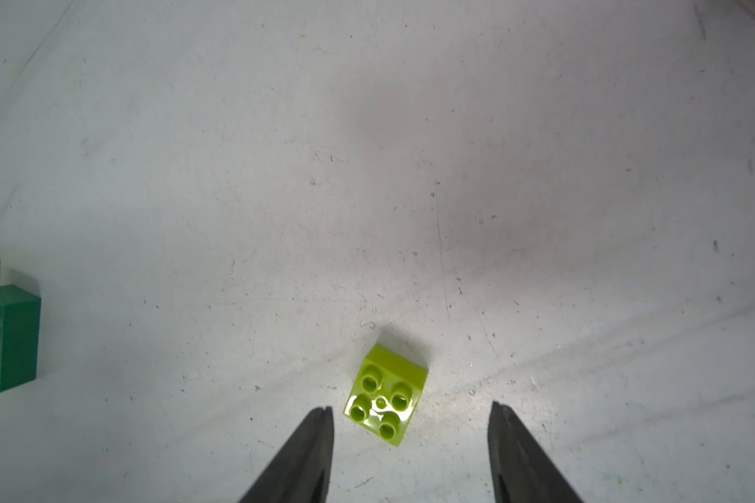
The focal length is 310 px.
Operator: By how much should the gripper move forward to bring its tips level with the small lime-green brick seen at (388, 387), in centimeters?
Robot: I'd say 4.2 cm.
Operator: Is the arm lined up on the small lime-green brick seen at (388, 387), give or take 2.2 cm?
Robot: No.
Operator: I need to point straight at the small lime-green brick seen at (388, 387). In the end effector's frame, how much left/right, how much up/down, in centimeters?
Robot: The gripper should go 1.0 cm left and 3.3 cm down.
